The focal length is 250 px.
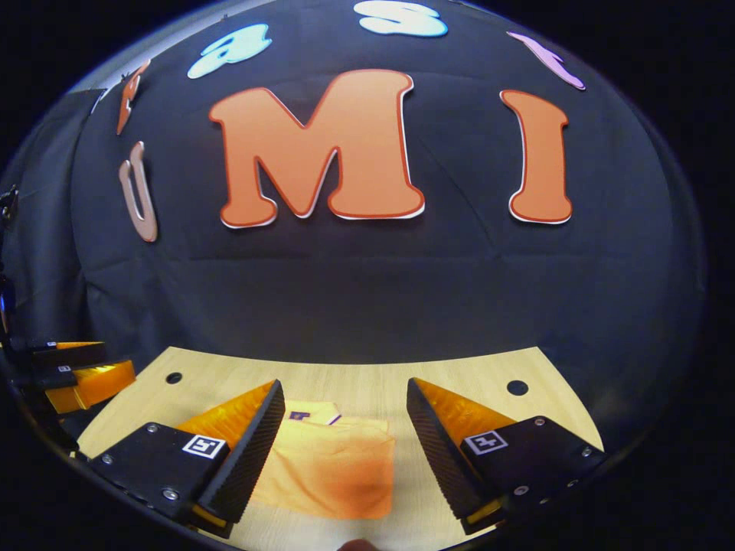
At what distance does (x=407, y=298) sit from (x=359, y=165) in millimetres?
274

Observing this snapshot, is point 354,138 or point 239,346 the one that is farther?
point 239,346

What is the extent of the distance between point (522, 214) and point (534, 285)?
17.3 centimetres

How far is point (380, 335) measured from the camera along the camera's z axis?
19.50 inches

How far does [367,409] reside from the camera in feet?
1.31

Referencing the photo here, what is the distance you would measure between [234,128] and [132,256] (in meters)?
0.47

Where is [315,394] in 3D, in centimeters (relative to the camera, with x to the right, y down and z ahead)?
(-9.9, 27.5, 44.0)

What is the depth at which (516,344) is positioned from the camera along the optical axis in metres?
0.51

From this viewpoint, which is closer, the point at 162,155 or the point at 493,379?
the point at 162,155

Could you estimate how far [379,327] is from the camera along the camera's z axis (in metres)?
0.48

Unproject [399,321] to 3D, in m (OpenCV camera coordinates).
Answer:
(0.064, 0.101, 0.474)

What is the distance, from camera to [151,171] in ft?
1.06

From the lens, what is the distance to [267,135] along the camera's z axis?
306 mm

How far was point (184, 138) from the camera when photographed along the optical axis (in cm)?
29.7

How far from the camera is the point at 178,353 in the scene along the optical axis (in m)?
0.53

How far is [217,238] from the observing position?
1.299 ft

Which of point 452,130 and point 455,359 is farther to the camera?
point 455,359

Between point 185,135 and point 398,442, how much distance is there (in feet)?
2.41

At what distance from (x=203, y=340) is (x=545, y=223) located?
33.59 inches

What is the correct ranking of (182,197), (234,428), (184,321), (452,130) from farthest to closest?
(184,321) → (182,197) → (452,130) → (234,428)

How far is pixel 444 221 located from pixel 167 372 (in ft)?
2.47

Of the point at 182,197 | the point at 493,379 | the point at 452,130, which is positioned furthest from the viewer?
the point at 493,379

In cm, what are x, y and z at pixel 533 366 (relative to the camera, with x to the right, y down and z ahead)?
(41.3, 24.1, 46.0)
